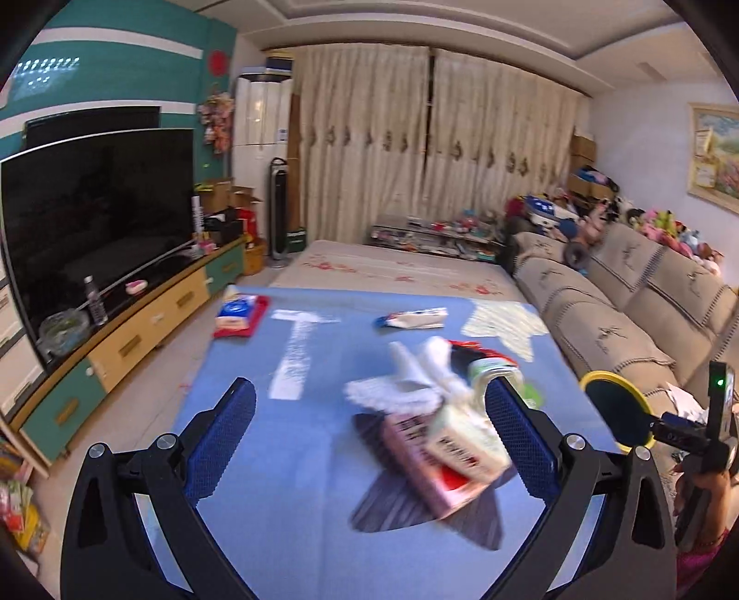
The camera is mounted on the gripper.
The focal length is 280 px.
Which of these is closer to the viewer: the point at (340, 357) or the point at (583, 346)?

the point at (340, 357)

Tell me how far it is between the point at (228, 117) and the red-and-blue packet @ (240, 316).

about 2370 millimeters

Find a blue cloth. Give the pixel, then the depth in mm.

(324, 462), 263 millimeters

